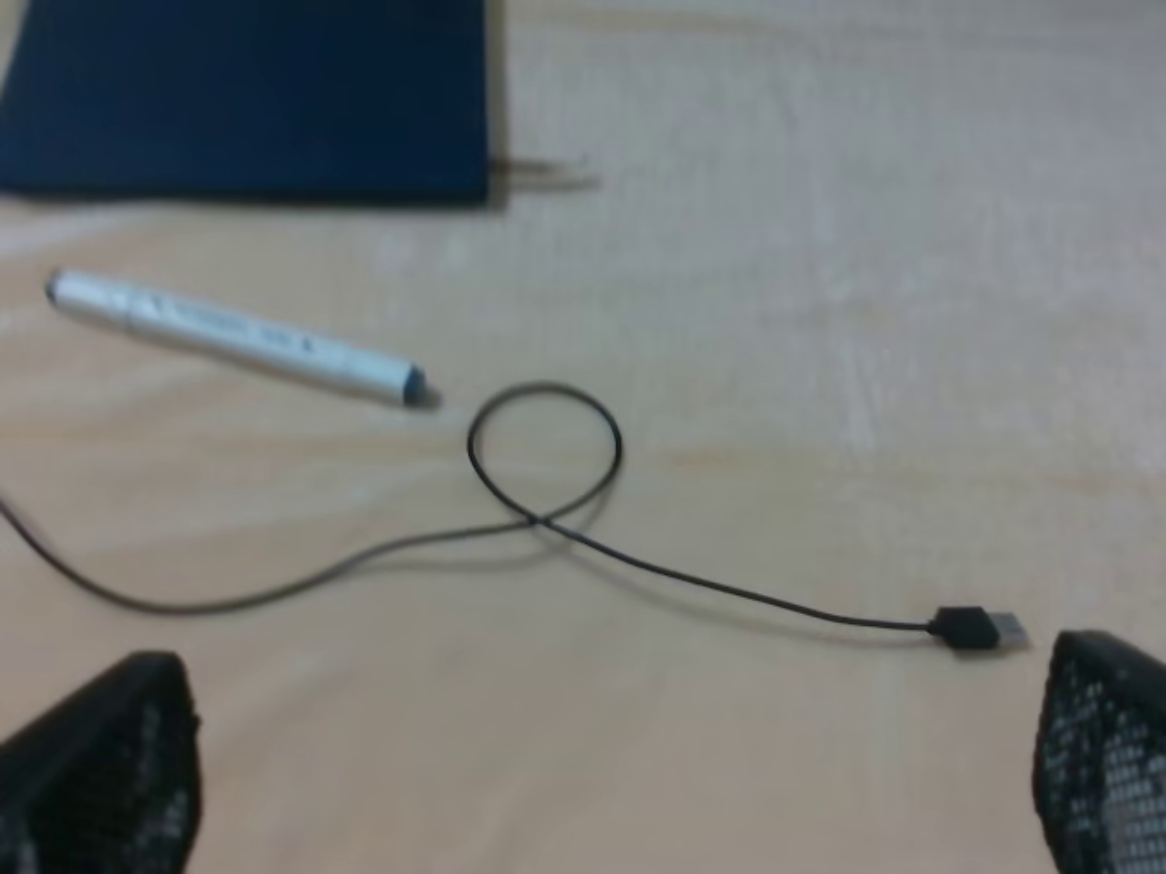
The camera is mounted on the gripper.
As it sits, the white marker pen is 0.016 metres tall.
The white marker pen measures 0.017 metres across.
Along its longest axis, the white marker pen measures 0.151 metres.
